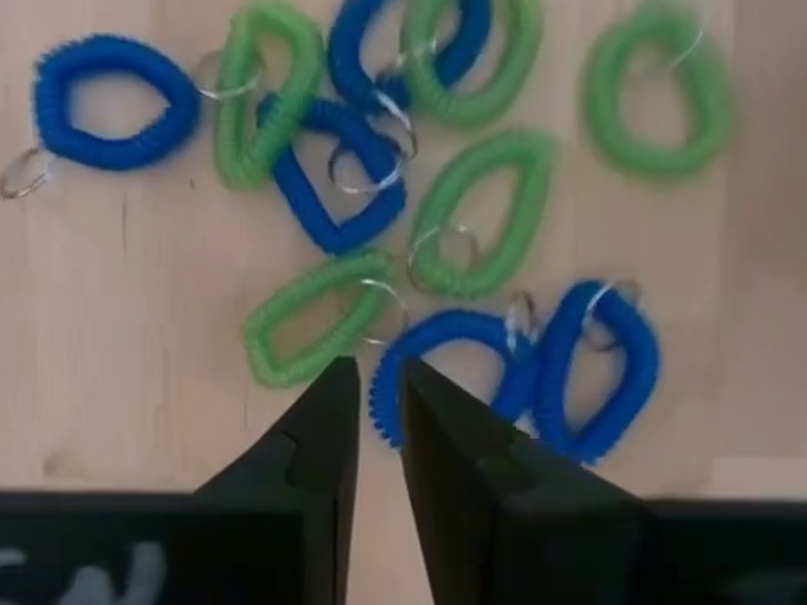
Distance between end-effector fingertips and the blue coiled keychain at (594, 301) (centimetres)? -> 10.4
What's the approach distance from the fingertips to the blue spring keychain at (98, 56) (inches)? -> 3.9
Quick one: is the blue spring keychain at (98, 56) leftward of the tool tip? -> Yes.
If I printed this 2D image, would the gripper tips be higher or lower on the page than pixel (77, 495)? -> Higher.
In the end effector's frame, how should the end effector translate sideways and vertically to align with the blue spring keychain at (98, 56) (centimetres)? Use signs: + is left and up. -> +8.6, +6.9
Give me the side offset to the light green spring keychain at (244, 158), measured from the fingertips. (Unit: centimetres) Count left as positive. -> +3.8
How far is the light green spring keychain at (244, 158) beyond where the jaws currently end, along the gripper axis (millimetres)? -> 84
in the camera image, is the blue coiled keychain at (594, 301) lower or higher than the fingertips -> Higher.
